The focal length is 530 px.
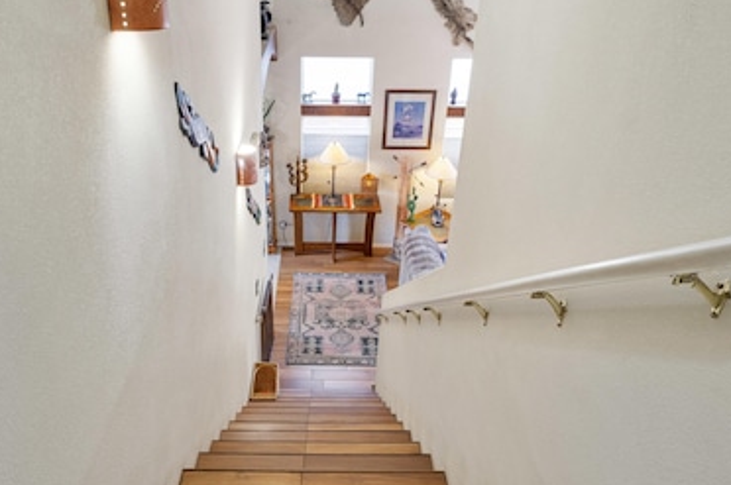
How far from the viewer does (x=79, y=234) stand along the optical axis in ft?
4.09

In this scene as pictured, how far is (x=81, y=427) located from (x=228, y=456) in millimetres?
1654

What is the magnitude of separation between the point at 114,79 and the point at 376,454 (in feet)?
6.98

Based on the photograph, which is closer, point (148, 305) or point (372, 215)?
point (148, 305)

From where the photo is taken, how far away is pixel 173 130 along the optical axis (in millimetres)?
2134

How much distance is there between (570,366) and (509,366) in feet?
1.33

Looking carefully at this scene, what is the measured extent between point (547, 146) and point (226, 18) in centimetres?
275

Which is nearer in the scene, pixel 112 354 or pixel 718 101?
pixel 718 101

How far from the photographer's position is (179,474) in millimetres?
2297

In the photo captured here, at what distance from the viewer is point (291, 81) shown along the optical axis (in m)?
7.09

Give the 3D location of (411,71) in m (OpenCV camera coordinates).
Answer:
(0.59, -2.29, 7.05)

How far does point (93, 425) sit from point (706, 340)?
1.35 m

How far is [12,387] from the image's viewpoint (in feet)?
3.15

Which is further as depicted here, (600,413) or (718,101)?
(600,413)

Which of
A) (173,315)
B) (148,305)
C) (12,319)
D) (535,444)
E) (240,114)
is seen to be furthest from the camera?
(240,114)

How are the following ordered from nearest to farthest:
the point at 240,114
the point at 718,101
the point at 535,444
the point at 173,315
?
the point at 718,101 < the point at 535,444 < the point at 173,315 < the point at 240,114

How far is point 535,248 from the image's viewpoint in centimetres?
156

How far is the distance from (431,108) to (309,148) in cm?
182

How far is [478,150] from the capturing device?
2.19 m

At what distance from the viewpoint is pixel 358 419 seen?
3846 millimetres

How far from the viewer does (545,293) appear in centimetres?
132

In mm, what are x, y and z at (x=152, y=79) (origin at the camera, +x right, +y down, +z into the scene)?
(-768, -587, 1814)

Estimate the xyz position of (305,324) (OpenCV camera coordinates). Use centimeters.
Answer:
(-79, 104, 678)
